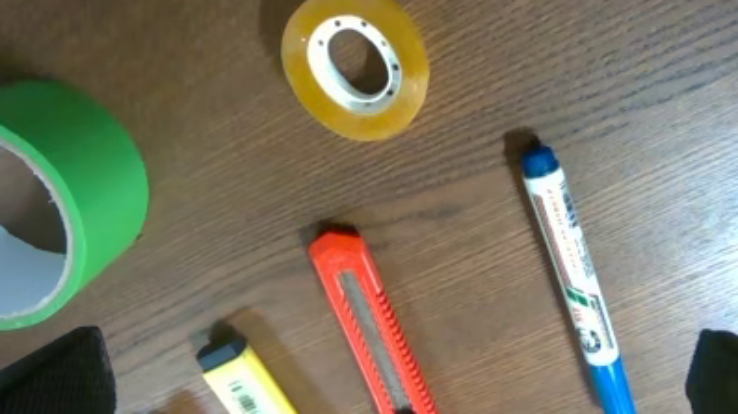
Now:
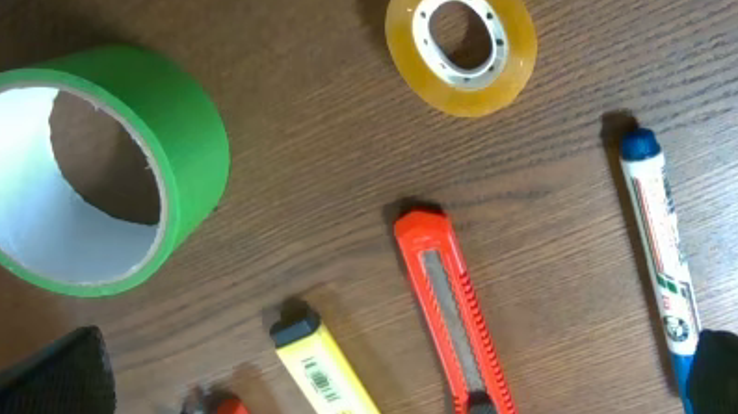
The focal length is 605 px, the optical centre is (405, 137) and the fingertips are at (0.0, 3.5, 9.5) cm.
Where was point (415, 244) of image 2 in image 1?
[330, 265]
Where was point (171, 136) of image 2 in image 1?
[77, 170]
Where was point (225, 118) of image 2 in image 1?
[141, 148]
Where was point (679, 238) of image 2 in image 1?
[585, 251]
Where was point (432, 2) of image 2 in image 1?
[327, 31]
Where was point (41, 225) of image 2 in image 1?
out of view
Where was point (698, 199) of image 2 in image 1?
[603, 212]
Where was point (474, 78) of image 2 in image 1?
[375, 103]
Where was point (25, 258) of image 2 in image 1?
out of view
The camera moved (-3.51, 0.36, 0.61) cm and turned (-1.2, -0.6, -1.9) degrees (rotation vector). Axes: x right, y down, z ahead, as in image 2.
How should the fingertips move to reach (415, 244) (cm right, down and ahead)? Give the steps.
In image 1: (330, 265)
Lens distortion: small
Without the rotation = (330, 265) rotated by (1.2, 0.6, 1.9) degrees = (333, 249)
Parallax in x = 333 − 415 = -82 px
Pixels from centre = 333 − 405 = -72 px
Depth = (focal length × move right − pixels from centre × move ahead) ÷ parallax = (605 × (-3.51) − (-72) × 0.61) ÷ (-82) = (-2123.55 − (-43.92)) ÷ (-82) = -2079.63 ÷ (-82) = 25.4 cm
Right of the camera = (x − centre x) × depth ÷ focal length = (415 − 405) × 25.4 ÷ 605 = 0.4 cm
Down from the camera = (y − centre y) × depth ÷ focal length = (244 − 137) × 25.4 ÷ 605 = 4.5 cm
Offset = (right, down, depth) − fingertips = (0.4, 4.5, 25.4) − (0.0, 3.5, 9.5) = (0.4, 1.0, 15.9) cm
Between the fingers? no
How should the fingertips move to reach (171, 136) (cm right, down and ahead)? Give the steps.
In image 1: (77, 170)
Lens distortion: small
Without the rotation = (77, 170) rotated by (1.2, 0.6, 1.9) degrees = (85, 146)
Parallax in x = 85 − 171 = -86 px
Pixels from centre = 85 − 405 = -320 px
Depth = (focal length × move right − pixels from centre × move ahead) ÷ parallax = (605 × (-3.51) − (-320) × 0.61) ÷ (-86) = (-2123.55 − (-195.2)) ÷ (-86) = -1928.35 ÷ (-86) = 22.4 cm
Right of the camera = (x − centre x) × depth ÷ focal length = (171 − 405) × 22.4 ÷ 605 = -8.7 cm
Down from the camera = (y − centre y) × depth ÷ focal length = (136 − 137) × 22.4 ÷ 605 = 0.0 cm
Offset = (right, down, depth) − fingertips = (-8.7, 0.0, 22.4) − (0.0, 3.5, 9.5) = (-8.7, -3.5, 12.9) cm
Between the fingers? no
